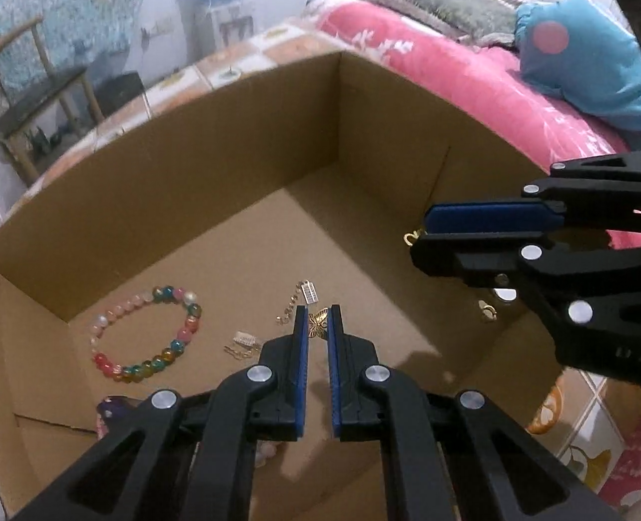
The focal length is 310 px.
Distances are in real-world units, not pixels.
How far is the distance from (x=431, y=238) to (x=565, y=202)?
6.4cm

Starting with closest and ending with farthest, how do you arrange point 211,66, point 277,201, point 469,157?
point 469,157, point 277,201, point 211,66

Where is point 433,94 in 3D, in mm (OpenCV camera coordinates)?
(67, -96, 151)

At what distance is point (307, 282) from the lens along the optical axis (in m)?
0.215

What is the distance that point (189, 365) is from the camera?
0.183 metres

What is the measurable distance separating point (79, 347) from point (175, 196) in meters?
0.147

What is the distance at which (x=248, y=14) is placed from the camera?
1.200 m

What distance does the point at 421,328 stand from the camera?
0.199 meters

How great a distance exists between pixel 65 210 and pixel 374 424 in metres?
0.197

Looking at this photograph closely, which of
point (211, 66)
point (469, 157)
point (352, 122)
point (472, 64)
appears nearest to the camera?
point (469, 157)

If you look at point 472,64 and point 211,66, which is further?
point 211,66

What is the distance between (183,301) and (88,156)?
0.393ft

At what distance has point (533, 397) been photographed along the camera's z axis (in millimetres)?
103

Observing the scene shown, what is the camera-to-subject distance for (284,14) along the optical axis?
138.1 cm

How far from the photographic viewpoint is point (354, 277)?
0.217 meters

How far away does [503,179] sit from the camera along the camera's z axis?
0.146 metres

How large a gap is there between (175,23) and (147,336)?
1.779m

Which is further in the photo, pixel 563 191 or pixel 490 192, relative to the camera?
pixel 490 192

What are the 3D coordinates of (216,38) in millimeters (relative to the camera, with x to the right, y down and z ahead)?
(-541, -1135, 1214)

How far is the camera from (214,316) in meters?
0.201

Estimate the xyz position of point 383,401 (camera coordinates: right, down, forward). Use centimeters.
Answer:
(1.6, 3.7, 7.2)

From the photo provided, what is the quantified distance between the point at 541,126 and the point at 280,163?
1.082ft

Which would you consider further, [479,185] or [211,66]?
[211,66]
